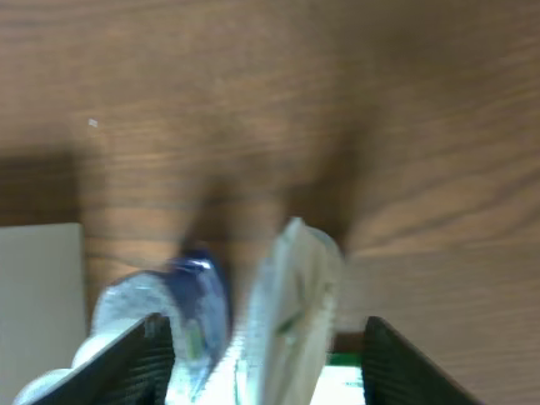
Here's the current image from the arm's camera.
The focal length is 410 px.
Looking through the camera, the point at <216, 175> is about 29 centimetres away.
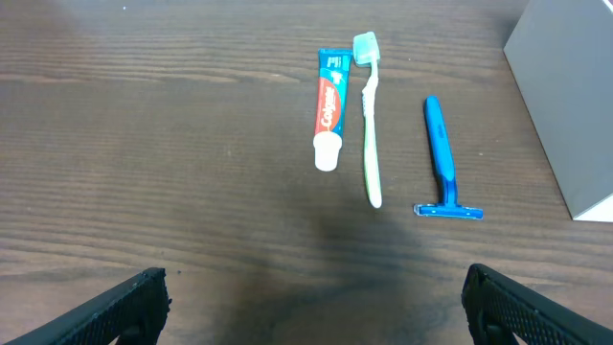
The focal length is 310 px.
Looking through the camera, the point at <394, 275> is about 19 centimetres away.
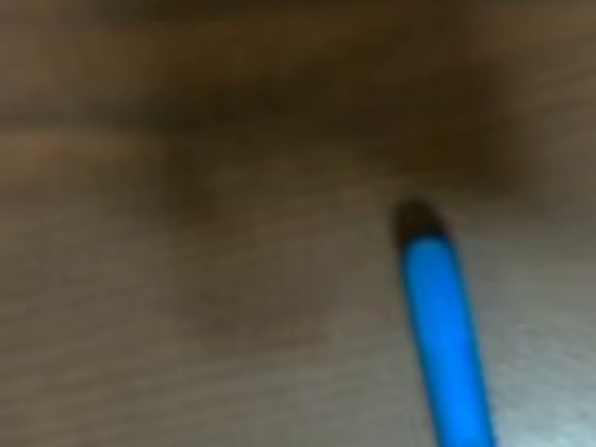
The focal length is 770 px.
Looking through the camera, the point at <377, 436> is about 15 centimetres away.
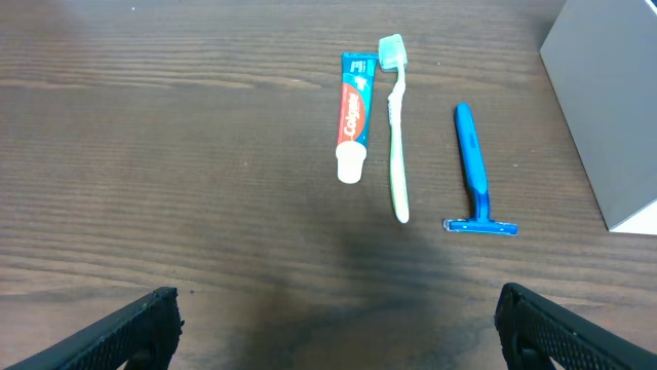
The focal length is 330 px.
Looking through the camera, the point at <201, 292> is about 20 centimetres away.
